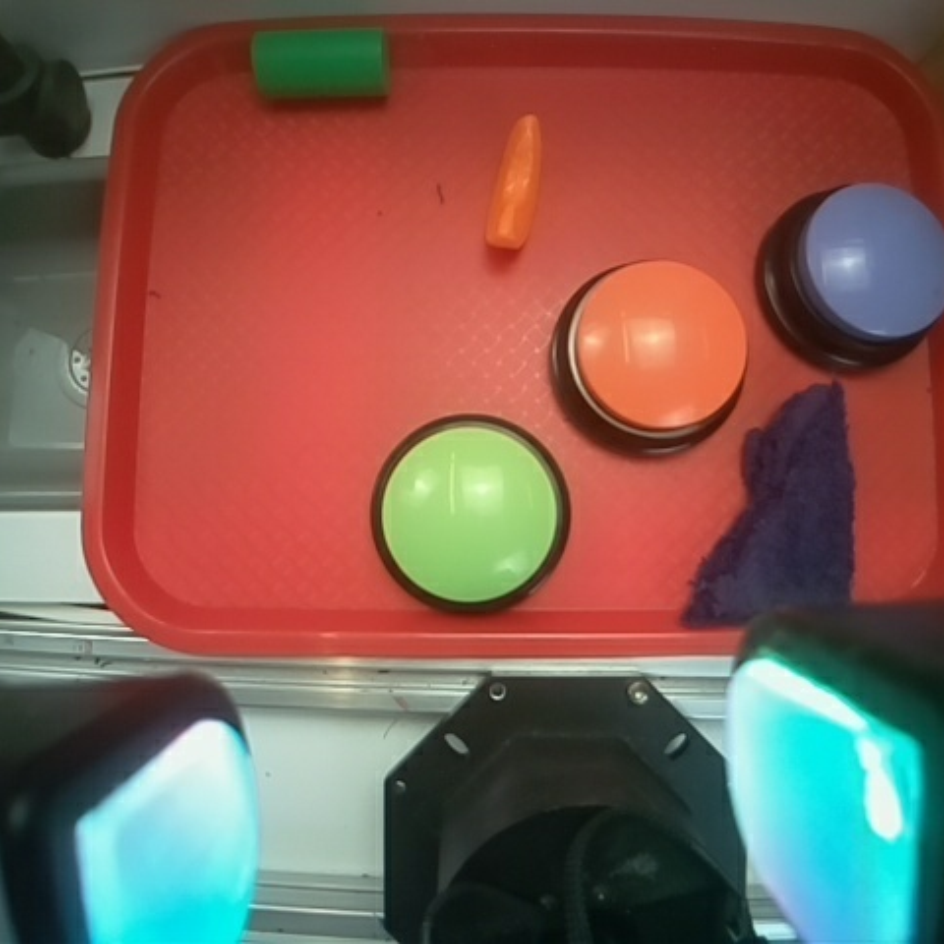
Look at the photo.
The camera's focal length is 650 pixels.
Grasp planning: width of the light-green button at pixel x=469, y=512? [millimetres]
79 millimetres
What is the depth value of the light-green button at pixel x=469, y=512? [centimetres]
25.7 centimetres
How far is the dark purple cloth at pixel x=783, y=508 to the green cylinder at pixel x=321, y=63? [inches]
11.3 inches
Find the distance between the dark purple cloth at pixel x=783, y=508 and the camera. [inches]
10.8 inches
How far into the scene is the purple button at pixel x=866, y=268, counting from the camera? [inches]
10.6 inches
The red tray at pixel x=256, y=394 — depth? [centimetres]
29.4 centimetres
